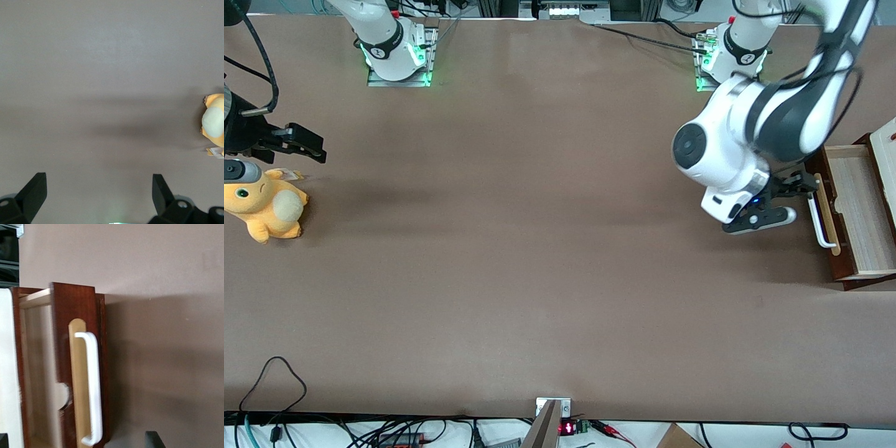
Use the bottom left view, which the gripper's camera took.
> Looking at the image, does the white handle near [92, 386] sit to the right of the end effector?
Yes
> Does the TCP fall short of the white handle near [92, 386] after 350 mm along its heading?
No
